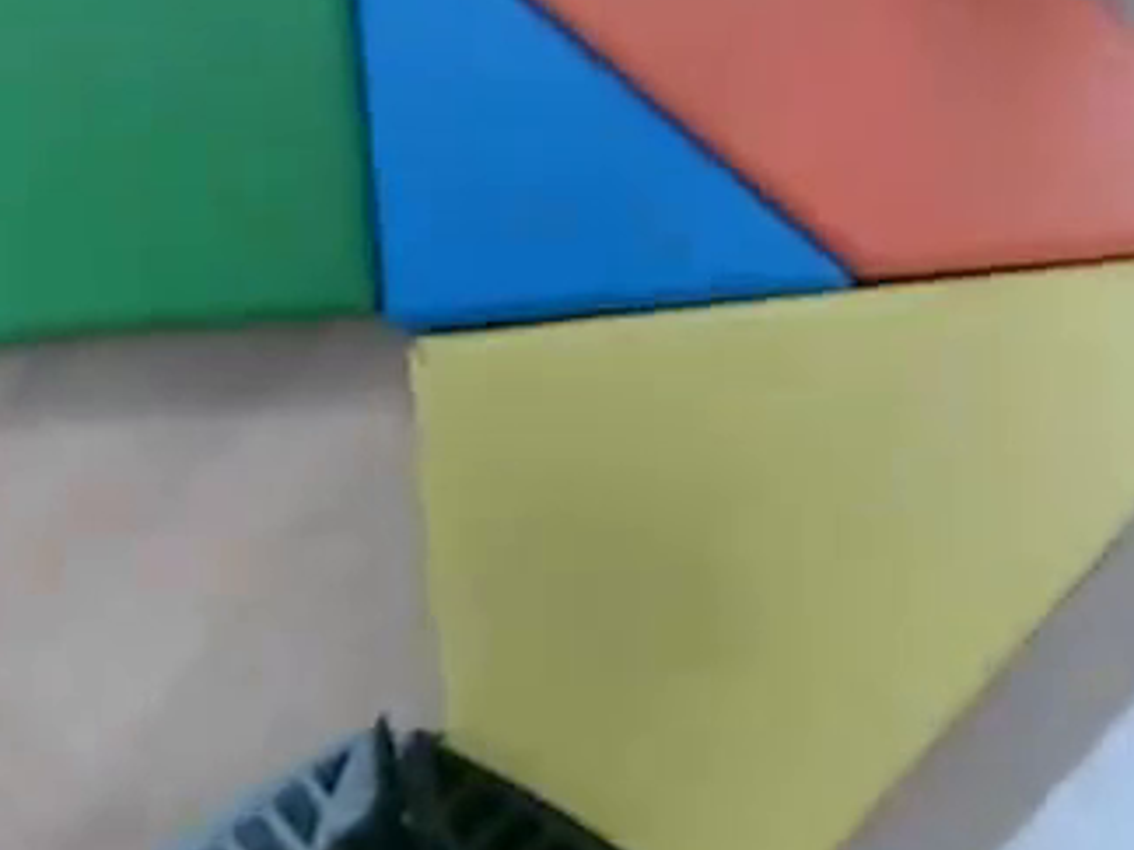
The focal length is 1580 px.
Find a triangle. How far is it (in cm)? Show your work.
Pixel: (544, 190)
Edges: (394, 321), (605, 68)
Apparent size = √((605 - 394)² + (321 - 68)²) = 329 px
True size ≈ 2.3 cm
Depth = focal length · true size / apparent size = 1580 · 2.3 / 329 = 11.0 cm
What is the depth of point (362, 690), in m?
0.12
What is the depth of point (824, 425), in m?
0.11
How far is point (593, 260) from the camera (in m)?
0.11
